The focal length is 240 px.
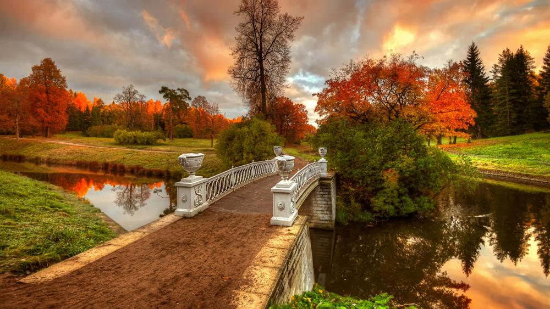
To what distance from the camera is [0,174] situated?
15.0m

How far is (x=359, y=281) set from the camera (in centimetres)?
879

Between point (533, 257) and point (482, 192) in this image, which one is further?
point (482, 192)

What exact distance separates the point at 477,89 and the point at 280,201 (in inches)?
1864

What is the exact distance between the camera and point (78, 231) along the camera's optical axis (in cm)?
725

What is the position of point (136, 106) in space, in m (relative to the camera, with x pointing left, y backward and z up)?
(28.36, -49.50, 9.77)

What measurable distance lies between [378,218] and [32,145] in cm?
4351

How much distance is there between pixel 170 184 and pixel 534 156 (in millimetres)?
36421

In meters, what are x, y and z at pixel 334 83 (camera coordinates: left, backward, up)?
(-4.40, -18.03, 5.28)

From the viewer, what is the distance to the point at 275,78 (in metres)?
19.6

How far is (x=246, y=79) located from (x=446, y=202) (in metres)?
17.3

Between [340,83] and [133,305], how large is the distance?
57.9 ft

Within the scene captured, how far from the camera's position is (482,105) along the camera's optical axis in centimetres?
3875

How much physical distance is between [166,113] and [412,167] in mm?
44363

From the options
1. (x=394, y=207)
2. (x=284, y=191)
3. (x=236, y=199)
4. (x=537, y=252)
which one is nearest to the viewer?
(x=284, y=191)

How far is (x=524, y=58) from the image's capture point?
37.8 m

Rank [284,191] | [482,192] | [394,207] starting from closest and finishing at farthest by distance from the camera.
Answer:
[284,191]
[394,207]
[482,192]

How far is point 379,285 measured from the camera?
27.6ft

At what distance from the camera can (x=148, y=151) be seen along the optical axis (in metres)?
31.1

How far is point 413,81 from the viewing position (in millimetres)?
15281

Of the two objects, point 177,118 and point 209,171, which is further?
point 177,118

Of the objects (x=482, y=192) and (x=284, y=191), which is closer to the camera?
(x=284, y=191)

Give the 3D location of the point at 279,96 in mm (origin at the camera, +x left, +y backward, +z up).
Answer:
(-349, -20531, 4938)
